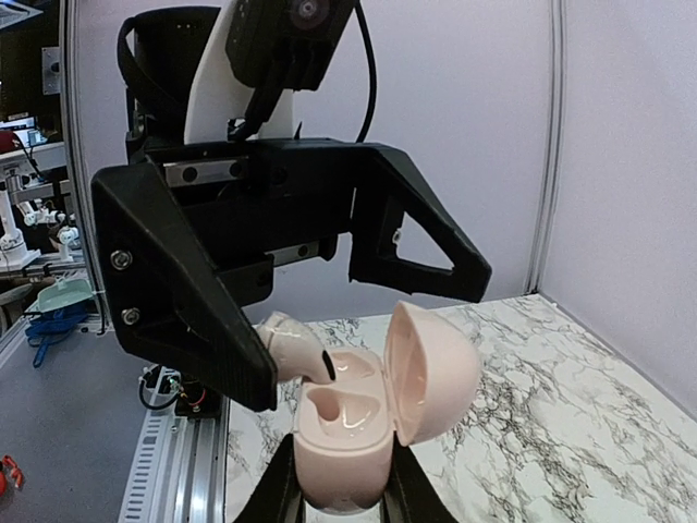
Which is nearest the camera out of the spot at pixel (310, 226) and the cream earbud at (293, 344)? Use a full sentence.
Looking at the spot at pixel (310, 226) and the cream earbud at (293, 344), what sits nearer the lens is the cream earbud at (293, 344).
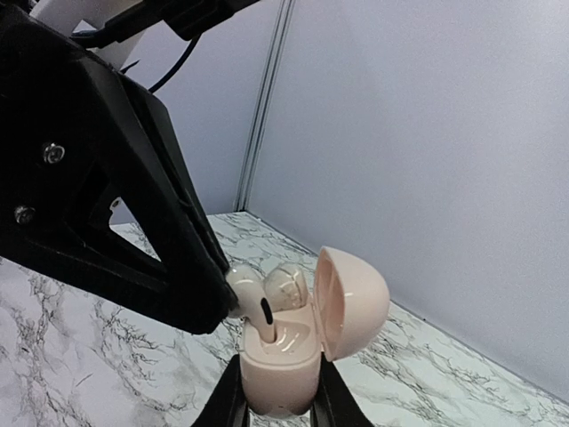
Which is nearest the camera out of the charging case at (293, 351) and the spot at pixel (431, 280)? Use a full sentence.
Looking at the charging case at (293, 351) and the spot at pixel (431, 280), what sits nearer the lens is the charging case at (293, 351).
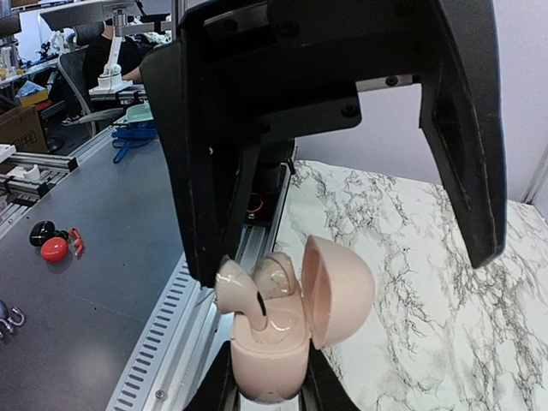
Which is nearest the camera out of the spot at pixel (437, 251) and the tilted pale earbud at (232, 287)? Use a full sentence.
Looking at the spot at pixel (437, 251) and the tilted pale earbud at (232, 287), what sits nearer the lens is the tilted pale earbud at (232, 287).
